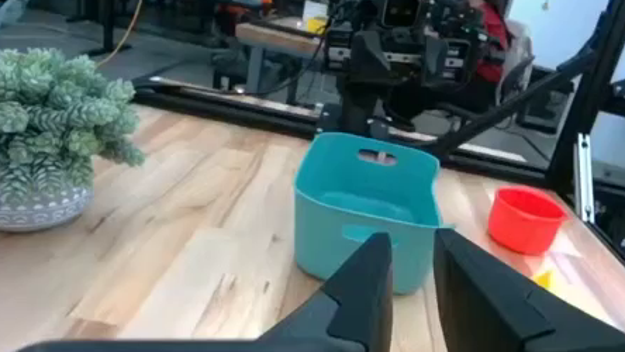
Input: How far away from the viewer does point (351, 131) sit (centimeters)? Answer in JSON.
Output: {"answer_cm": 74.4}
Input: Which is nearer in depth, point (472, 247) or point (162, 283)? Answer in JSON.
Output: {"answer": "point (472, 247)"}
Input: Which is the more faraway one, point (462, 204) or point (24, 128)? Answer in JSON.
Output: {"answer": "point (462, 204)"}
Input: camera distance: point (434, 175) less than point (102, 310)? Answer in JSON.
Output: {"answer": false}
